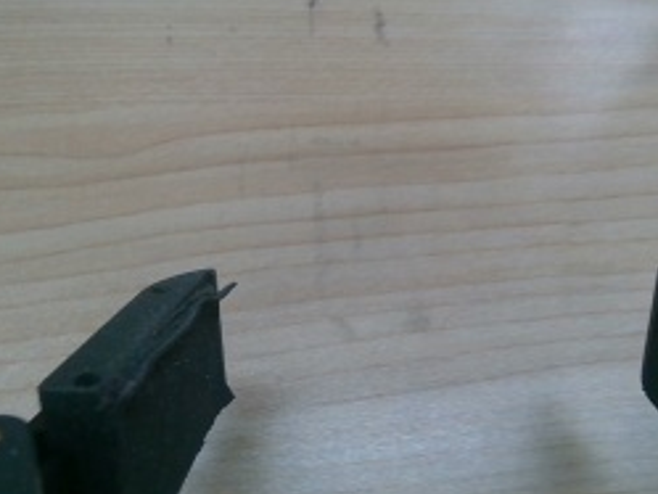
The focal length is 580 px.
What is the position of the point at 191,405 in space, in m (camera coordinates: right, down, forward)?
(-0.019, 0.023, 0.082)

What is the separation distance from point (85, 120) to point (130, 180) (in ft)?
0.085

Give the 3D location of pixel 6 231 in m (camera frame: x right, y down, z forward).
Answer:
(-0.078, -0.004, 0.146)

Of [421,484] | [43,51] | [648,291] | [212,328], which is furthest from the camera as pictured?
[43,51]

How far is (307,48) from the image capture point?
17.9cm

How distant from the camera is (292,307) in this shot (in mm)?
134

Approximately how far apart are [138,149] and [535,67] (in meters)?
0.119

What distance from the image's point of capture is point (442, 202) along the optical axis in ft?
0.487

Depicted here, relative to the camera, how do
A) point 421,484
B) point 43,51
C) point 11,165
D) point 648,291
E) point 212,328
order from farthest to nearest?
point 43,51, point 11,165, point 648,291, point 421,484, point 212,328

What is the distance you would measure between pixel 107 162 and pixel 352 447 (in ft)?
0.321

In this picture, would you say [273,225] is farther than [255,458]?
Yes

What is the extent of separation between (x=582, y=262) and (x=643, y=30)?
97 mm

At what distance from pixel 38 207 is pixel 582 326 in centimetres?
13.7

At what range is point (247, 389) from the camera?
12.4 cm

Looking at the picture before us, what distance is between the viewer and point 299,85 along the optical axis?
170mm

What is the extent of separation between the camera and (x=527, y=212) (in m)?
0.147

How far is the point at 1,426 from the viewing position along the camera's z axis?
0.213 feet

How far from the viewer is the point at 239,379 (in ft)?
0.412

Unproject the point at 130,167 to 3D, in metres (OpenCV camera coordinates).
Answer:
(-0.051, -0.021, 0.156)

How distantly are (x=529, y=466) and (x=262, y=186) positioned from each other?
9.3 cm

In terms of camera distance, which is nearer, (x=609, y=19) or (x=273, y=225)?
(x=273, y=225)

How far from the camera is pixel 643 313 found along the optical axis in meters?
0.132
